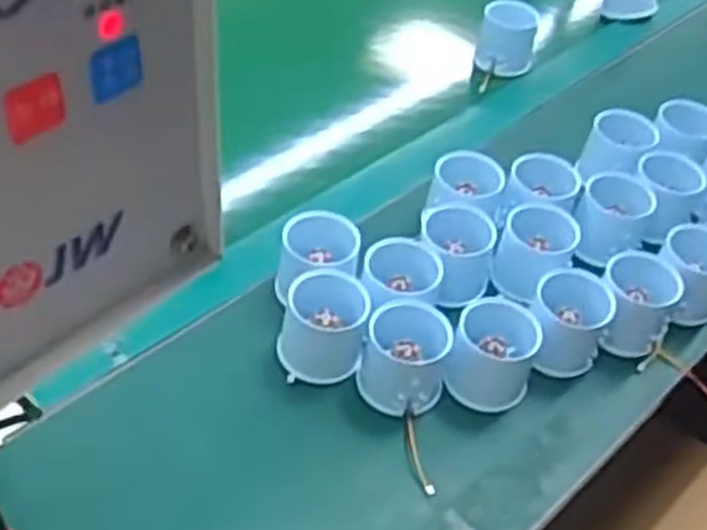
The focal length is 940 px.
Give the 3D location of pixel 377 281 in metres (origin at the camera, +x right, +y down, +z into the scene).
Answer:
(0.015, 0.011, 0.614)

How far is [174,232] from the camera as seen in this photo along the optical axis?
22.7cm

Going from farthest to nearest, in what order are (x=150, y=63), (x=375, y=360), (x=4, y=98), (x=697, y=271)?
1. (x=697, y=271)
2. (x=375, y=360)
3. (x=150, y=63)
4. (x=4, y=98)

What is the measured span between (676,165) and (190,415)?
418 millimetres

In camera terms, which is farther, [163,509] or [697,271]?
[697,271]

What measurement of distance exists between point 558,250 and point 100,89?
0.520m

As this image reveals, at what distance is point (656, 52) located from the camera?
3.215ft

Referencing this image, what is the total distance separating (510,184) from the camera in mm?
706

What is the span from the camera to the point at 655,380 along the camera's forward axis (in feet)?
2.111

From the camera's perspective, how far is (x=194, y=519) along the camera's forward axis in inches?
23.08

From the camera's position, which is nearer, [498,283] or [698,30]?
[498,283]

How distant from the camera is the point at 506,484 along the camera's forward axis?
22.26 inches

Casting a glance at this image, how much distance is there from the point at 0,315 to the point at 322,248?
0.449m

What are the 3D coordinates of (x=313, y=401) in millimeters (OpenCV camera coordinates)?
(-26, 88, 603)

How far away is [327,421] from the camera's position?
23.53 inches

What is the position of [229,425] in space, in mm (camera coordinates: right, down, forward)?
(-81, 104, 608)

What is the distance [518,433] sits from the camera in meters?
0.599

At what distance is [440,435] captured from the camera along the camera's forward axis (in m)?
0.588

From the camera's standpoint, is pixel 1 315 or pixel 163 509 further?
pixel 163 509

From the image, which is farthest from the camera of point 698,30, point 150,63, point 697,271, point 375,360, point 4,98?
point 698,30

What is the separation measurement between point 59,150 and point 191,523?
0.443m

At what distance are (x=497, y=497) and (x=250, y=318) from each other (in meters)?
0.202
